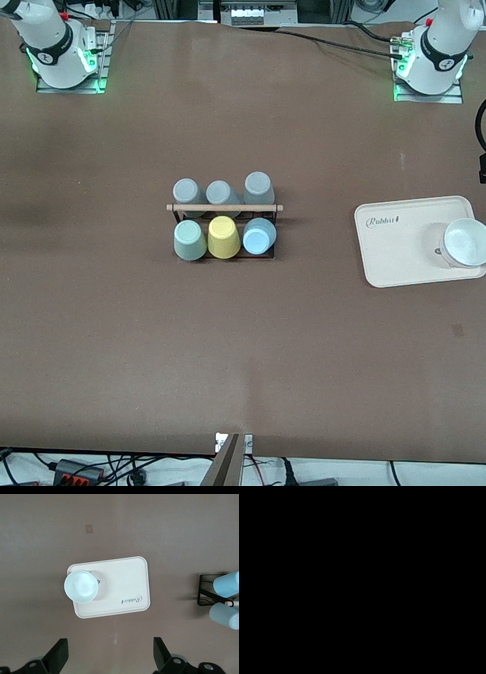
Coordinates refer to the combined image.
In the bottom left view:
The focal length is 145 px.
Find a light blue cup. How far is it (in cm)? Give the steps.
Location: (226, 584)
Edge pixels: (224, 574), (231, 595)
Apparent span = sqrt((231 - 224)**2 + (595 - 574)**2) = 22 px
Physical span ~ 7.1 cm
Distance from the camera = focal length * physical span / apparent span = 145 * 7.1 / 22 = 46.8 cm
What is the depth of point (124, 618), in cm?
60.8
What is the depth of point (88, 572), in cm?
50.9
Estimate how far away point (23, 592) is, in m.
0.566
